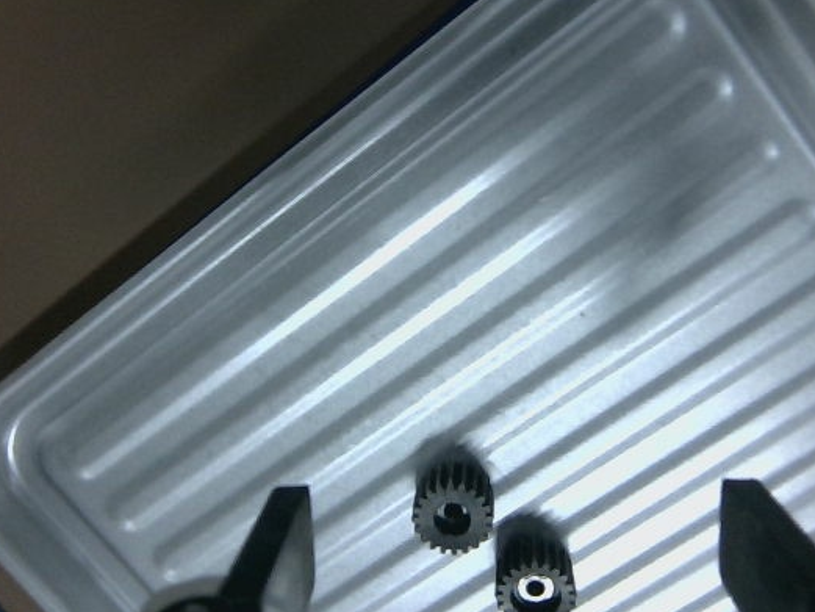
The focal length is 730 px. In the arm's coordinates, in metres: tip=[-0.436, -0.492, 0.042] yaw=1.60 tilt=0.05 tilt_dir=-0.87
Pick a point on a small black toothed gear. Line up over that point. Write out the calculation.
Small black toothed gear: pixel (452, 501)
Spot straight below the gripper: (507, 425)
Error right in the image ≈ -0.017 m
Error up in the image ≈ -0.021 m
Image right, in the arm's axes = (cos(yaw), sin(yaw)) = (cos(1.60), sin(1.60)) = (-0.029, 1.000)
Image up, in the arm's axes = (-sin(yaw), cos(yaw)) = (-1.000, -0.029)
Move = error right · image right + error up · image up = -0.017 · (-0.029, 1.000) + (-0.021) · (-1.000, -0.029) = (0.021, -0.016) m
Goal = tip + move = (-0.436, -0.492) + (0.021, -0.016) = (-0.415, -0.508) m
Length of the move = √(0.021² + (-0.016)²) = 0.026 m
Already lined up (within 0.02 m)? 0.026 ≥ 0.02, so no
